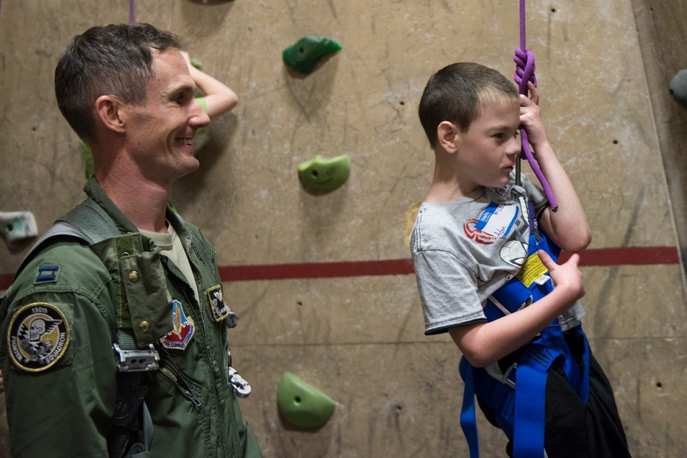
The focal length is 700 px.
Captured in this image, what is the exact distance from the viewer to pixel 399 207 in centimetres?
264

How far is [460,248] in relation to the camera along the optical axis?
1397mm

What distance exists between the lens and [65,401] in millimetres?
1107

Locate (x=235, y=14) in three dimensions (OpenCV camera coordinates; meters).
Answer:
(-0.44, -0.87, 2.83)

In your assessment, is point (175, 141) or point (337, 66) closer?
point (175, 141)

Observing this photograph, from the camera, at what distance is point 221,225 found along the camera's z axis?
9.16 feet

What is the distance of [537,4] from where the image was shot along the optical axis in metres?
2.57

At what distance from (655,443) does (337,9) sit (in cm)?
196

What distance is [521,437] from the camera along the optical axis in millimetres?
1340

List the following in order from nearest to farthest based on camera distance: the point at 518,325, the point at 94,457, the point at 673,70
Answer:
1. the point at 94,457
2. the point at 518,325
3. the point at 673,70

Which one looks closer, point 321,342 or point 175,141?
point 175,141

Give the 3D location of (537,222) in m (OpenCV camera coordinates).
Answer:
(0.44, -0.02, 1.59)

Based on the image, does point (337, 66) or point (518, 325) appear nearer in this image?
point (518, 325)

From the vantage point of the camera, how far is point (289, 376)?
268cm

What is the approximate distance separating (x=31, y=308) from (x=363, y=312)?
1.63 m

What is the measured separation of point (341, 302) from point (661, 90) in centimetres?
137

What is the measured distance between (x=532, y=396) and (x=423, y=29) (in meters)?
1.68

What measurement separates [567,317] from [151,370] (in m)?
0.88

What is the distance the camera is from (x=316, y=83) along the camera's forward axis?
273 centimetres

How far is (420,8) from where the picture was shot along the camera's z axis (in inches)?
104

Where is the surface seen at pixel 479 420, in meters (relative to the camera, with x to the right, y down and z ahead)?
(0.49, 0.69, 2.53)

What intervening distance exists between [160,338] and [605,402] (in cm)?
93

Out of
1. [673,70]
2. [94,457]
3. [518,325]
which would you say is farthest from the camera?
[673,70]
